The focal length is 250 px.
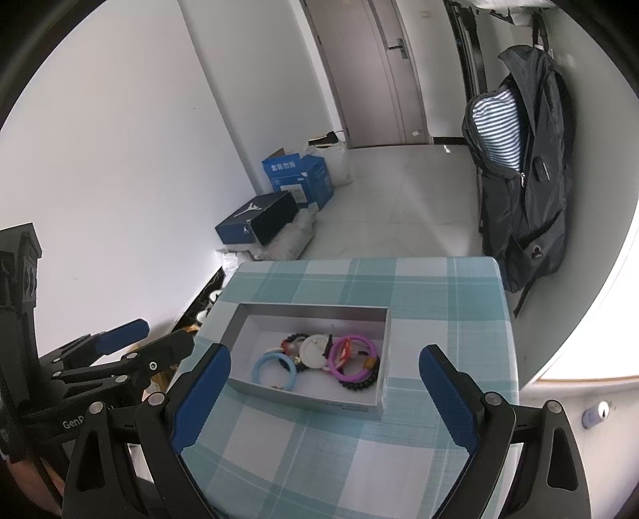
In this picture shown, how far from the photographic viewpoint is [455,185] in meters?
1.310

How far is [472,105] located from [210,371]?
42.4cm

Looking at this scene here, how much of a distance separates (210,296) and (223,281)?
11.7 cm

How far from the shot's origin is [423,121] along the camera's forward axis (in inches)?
72.37

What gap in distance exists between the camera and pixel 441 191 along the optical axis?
1.297 m

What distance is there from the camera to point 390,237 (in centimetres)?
110.8

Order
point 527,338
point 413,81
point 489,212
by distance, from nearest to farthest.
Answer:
1. point 489,212
2. point 527,338
3. point 413,81

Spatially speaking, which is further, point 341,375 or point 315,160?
point 315,160

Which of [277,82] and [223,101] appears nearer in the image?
[223,101]

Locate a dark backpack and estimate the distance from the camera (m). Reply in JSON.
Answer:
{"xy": [523, 172], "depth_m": 0.275}

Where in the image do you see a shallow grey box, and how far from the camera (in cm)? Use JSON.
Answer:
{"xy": [303, 401], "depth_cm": 20.8}

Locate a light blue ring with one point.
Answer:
(258, 365)

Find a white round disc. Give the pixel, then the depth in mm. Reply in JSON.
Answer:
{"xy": [315, 347], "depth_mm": 278}

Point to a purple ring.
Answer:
[356,377]

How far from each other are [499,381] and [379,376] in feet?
0.454

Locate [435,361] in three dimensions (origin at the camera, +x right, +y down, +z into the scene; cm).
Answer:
(4.6, 3.5, 9.1)

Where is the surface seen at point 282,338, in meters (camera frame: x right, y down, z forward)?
(-0.058, 0.081, 0.312)

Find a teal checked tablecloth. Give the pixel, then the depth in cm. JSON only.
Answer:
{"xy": [439, 304], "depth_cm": 28.3}

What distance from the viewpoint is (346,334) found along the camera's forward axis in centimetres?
28.1

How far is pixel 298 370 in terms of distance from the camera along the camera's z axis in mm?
271

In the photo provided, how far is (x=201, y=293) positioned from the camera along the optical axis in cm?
106.2

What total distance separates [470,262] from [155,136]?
1179mm

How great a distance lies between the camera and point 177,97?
75.0 centimetres
